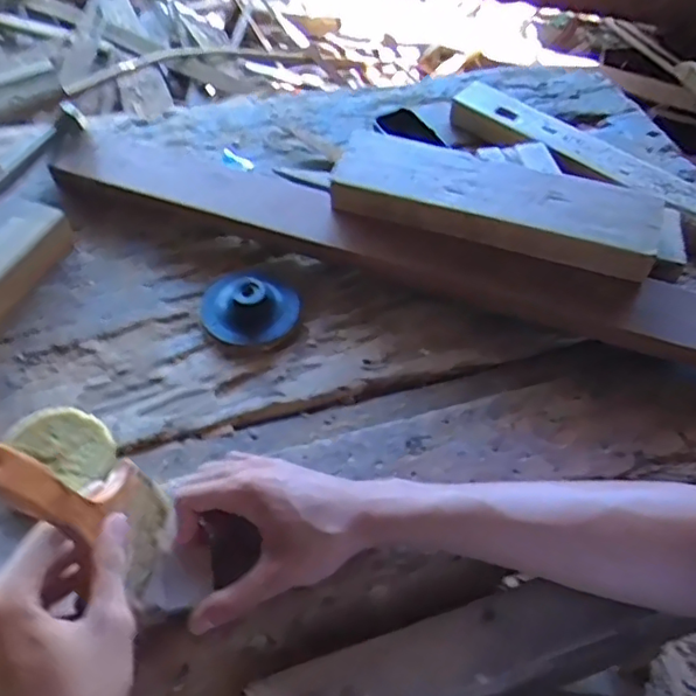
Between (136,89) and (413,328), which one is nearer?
(413,328)

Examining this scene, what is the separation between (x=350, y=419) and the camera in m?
0.55

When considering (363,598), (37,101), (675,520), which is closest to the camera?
(675,520)

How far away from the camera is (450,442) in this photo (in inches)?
20.83

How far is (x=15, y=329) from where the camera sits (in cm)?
57.8

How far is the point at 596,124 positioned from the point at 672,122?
1.53m

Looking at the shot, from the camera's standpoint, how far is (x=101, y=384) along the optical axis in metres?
0.55

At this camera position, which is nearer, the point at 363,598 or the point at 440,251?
the point at 363,598

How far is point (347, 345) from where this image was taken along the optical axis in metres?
0.58

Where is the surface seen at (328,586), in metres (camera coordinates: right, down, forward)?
(-0.013, 0.164, 0.454)

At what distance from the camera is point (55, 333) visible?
0.58 m

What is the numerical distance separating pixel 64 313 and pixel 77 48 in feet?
3.80

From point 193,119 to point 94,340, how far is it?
32.7cm

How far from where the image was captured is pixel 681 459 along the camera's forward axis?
1.697 feet

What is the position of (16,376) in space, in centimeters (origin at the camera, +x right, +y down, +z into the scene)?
(-27.7, 2.4, 55.2)

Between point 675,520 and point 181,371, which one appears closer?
point 675,520

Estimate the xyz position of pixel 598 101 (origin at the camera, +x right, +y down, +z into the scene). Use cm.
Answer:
(30.2, -29.8, 79.6)

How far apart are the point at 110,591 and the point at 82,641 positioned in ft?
0.10

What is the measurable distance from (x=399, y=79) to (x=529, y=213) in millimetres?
1704

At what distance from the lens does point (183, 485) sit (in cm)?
45.9

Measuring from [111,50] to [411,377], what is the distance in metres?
1.32

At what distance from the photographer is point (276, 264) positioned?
0.65m

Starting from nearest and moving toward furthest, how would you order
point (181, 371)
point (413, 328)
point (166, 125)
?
point (181, 371) → point (413, 328) → point (166, 125)
